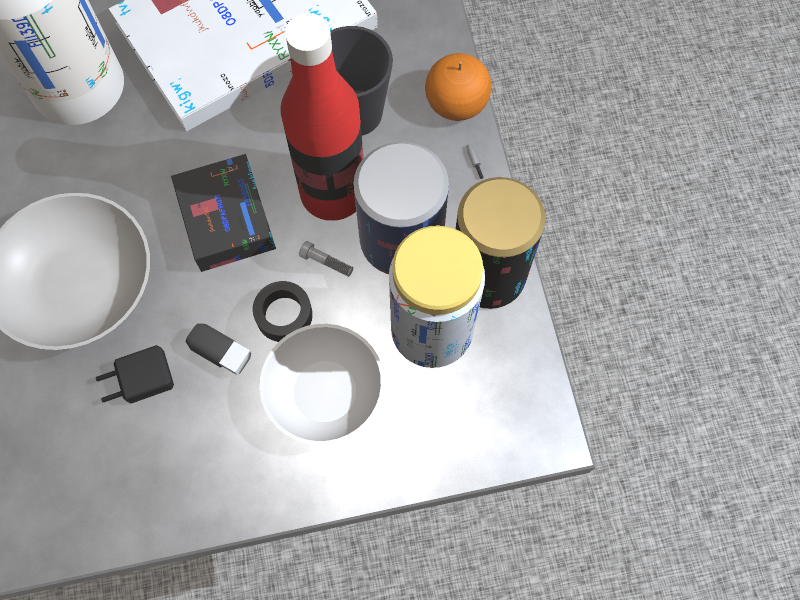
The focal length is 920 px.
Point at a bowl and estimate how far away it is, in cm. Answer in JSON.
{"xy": [322, 384], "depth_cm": 76.3}
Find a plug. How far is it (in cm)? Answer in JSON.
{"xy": [218, 348], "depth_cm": 75.8}
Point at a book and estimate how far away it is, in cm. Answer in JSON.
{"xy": [221, 46], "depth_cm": 85.8}
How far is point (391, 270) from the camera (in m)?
0.667
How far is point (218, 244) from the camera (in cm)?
78.1
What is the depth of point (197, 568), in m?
1.309
